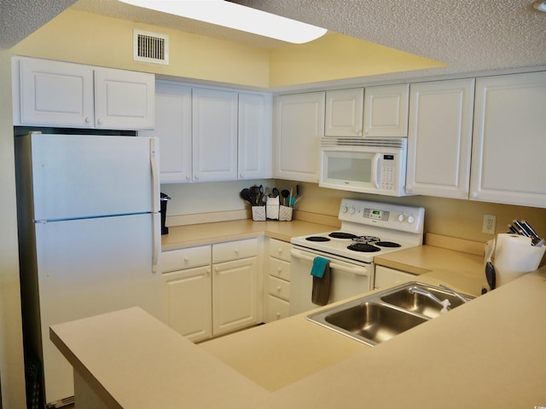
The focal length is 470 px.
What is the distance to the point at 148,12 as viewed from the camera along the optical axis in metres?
2.76

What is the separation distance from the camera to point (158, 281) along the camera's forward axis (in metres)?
3.00

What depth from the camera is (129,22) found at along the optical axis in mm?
2965

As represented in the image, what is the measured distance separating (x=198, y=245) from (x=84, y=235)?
0.88 m

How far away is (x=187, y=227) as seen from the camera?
3.78 metres

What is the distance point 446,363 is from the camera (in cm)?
124

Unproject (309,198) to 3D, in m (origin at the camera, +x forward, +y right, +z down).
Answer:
(4.24, 0.33, -0.06)

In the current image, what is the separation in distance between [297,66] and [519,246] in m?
2.05

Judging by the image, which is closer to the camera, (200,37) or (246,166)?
(200,37)

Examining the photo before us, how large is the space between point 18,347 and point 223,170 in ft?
6.20

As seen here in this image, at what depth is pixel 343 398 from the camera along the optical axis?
1038mm

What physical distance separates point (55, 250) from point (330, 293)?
5.70 feet

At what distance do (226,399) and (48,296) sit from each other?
1.96m

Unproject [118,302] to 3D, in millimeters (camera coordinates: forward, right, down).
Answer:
(2834, -938, 597)

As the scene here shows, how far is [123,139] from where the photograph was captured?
278cm

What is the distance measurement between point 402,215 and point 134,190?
184 cm

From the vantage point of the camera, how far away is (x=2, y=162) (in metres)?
2.49

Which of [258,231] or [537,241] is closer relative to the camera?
[537,241]

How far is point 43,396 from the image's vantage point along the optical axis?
2.74 metres

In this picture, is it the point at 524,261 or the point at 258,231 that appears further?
the point at 258,231

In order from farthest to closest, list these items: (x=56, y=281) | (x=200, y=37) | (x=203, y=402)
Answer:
(x=200, y=37) → (x=56, y=281) → (x=203, y=402)

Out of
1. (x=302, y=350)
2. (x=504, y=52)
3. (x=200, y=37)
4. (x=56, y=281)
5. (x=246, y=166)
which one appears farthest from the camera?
(x=246, y=166)

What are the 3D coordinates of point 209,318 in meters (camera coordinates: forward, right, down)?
(3.51, -0.48, 0.85)
